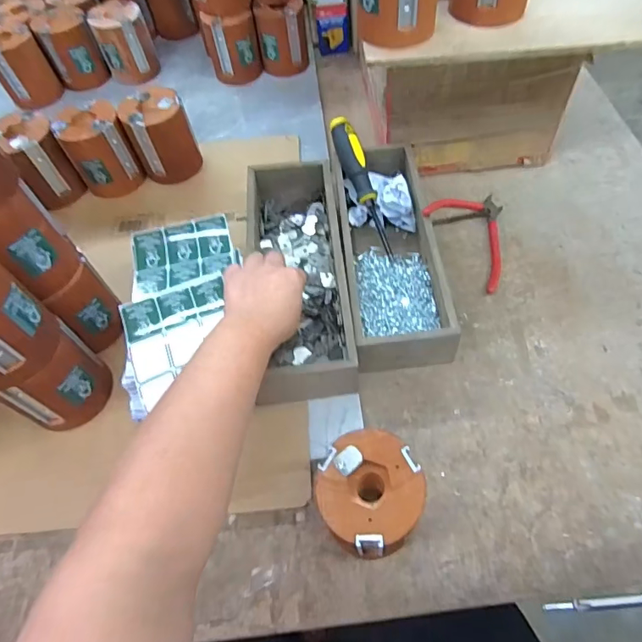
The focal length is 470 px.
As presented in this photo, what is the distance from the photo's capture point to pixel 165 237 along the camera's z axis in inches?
19.91

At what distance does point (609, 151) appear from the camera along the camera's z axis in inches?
24.37

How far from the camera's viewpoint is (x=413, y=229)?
0.555 meters

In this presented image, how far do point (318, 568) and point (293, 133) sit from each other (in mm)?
564

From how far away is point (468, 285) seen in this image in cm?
53.4

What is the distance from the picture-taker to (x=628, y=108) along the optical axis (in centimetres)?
165.5

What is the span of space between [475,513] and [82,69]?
0.836 meters

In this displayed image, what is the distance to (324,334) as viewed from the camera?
47.3 cm

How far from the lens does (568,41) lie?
0.437 metres

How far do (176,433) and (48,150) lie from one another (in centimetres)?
47.0

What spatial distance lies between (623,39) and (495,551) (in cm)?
48.9

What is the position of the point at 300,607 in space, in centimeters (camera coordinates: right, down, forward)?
(-1.6, 23.0, 40.1)

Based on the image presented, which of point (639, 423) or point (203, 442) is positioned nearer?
point (203, 442)

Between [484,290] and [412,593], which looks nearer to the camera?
[412,593]

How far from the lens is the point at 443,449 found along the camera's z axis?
1.471ft

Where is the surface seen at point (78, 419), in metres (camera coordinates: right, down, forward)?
(-0.233, 0.093, 0.476)

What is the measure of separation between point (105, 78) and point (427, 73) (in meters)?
0.564

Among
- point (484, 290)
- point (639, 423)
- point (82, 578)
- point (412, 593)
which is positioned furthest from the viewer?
point (484, 290)

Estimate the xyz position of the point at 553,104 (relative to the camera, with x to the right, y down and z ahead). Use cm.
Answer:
(28.1, -26.2, 53.7)

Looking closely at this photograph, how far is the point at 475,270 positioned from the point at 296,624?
39.0 centimetres

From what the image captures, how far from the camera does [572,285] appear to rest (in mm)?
525

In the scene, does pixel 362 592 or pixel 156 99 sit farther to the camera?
pixel 156 99

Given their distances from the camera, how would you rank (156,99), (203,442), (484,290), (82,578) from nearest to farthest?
1. (82,578)
2. (203,442)
3. (484,290)
4. (156,99)
